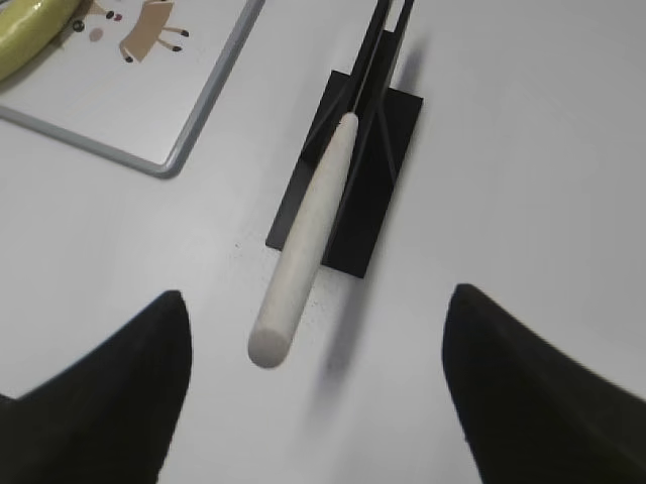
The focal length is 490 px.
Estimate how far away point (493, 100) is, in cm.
40.8
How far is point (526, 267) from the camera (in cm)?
37.4
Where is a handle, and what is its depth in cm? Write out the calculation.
Position in the image: (290, 286)
Endpoints: (260, 366), (354, 114)
Apparent span = sqrt((354 - 260)^2 + (366 - 114)^2) = 269 px
Actual span ≈ 13.0 cm
Distance = focal length * actual span / apparent span = 490 * 13.0 / 269 = 23.7 cm
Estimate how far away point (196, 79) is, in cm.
40.3
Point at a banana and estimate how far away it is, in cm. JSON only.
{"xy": [30, 22], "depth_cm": 38.9}
